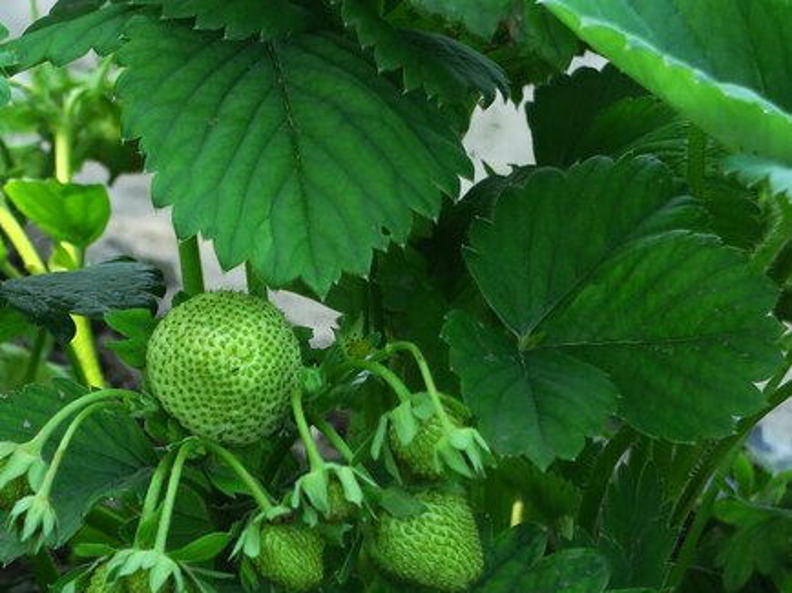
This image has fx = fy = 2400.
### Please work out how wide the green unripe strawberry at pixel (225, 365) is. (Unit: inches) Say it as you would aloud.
one inch

